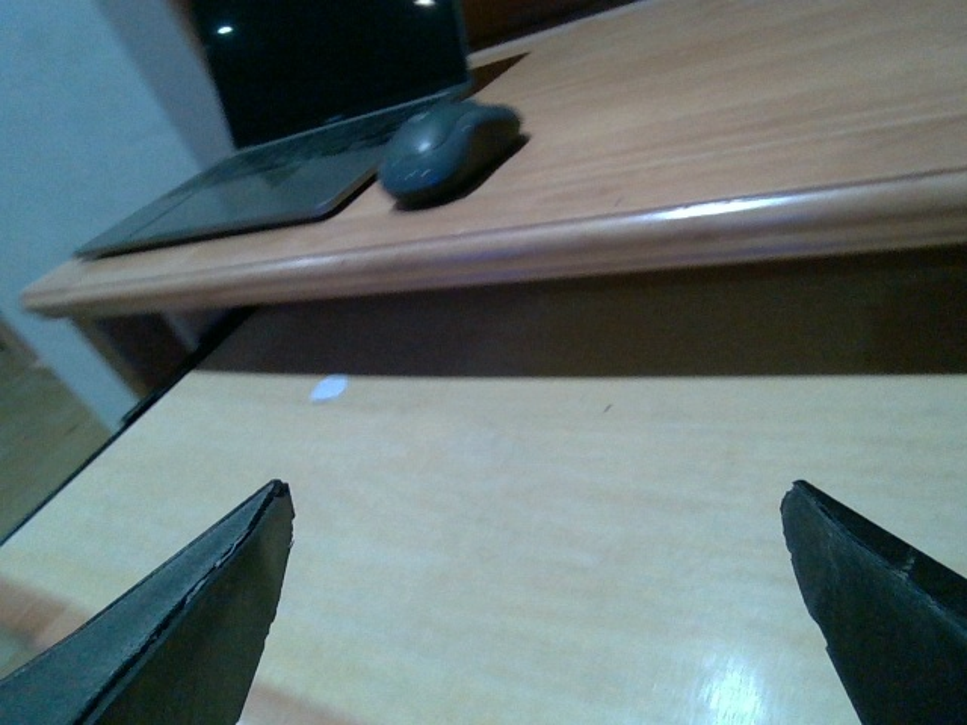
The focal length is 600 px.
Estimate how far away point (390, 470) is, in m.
0.31
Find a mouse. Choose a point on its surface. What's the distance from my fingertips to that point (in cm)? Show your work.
Where the fingertips would meet: at (531, 504), depth ≈ 10.0 cm
Mouse: at (441, 151), depth ≈ 31.0 cm
Forward = object depth − fingertip depth = 31.0 − 10.0 = 21.0 cm
Right of the fingertips ≈ -3.0 cm
Down from the fingertips ≈ -13.5 cm
Straight-line distance = √(forward² + right² + down²) = √(21.0² + (-3.0)² + (-13.5)²) = 25.1 cm
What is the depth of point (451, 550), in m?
0.26
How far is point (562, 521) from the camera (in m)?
0.25
